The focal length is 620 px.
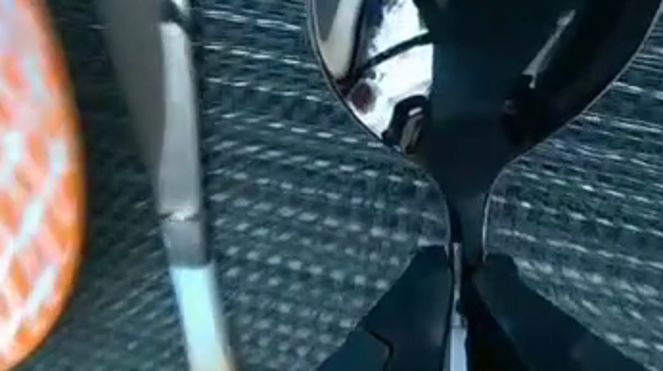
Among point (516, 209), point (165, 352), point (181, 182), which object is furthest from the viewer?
point (165, 352)

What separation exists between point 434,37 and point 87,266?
4.72 inches

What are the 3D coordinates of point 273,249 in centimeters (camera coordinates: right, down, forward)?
(-1.3, 1.5, 15.1)

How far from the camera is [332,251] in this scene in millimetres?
146

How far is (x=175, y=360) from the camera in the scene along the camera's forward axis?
183mm

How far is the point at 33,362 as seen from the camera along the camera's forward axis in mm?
203

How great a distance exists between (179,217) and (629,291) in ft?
0.34

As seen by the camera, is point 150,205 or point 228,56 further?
point 150,205

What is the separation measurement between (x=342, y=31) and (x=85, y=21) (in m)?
0.06

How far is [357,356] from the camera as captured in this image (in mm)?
68

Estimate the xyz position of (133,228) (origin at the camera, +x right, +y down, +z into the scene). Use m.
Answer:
(-0.049, 0.011, 0.160)

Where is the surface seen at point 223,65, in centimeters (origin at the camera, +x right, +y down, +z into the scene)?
(-2.2, -2.4, 12.9)

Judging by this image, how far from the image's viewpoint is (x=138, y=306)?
0.575ft

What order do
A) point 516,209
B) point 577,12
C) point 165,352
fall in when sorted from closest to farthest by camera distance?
point 577,12 < point 516,209 < point 165,352

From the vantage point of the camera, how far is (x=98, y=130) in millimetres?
147

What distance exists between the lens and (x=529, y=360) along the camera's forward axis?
0.07 m

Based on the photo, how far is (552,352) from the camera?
67mm

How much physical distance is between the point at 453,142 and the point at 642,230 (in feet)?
0.16

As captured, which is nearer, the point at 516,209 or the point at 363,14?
the point at 363,14

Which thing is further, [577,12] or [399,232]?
[399,232]

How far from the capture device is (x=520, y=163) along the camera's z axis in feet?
0.39

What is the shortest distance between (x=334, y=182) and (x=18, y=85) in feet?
0.23

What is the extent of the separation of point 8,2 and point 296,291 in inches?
3.45
